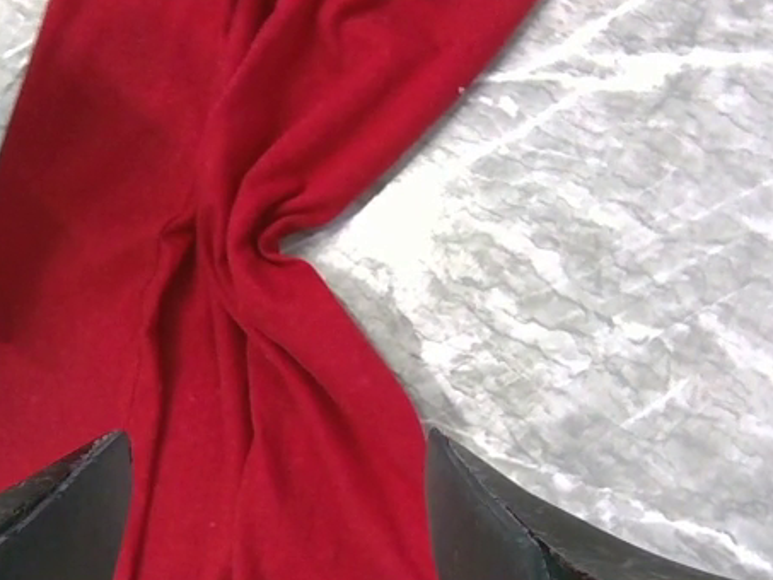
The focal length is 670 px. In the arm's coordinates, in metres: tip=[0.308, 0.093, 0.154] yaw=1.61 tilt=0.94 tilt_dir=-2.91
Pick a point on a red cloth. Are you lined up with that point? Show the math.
Red cloth: pixel (210, 106)
Spot straight below the gripper: (369, 425)
Offset right in the picture ≈ -0.074 m
Offset up in the picture ≈ 0.142 m
Picture right, in the arm's axes = (cos(yaw), sin(yaw)) = (cos(1.61), sin(1.61)) = (-0.039, 0.999)
Picture up, in the arm's axes = (-sin(yaw), cos(yaw)) = (-0.999, -0.039)
Move = offset right · picture right + offset up · picture up = -0.074 · (-0.039, 0.999) + 0.142 · (-0.999, -0.039) = (-0.139, -0.079) m
New position = tip + move = (0.308, 0.093) + (-0.139, -0.079) = (0.169, 0.014) m
Length of the move = √((-0.139)² + (-0.079)²) = 0.160 m
Lined up (within 0.02 m)? 0.160 ≥ 0.02, so no
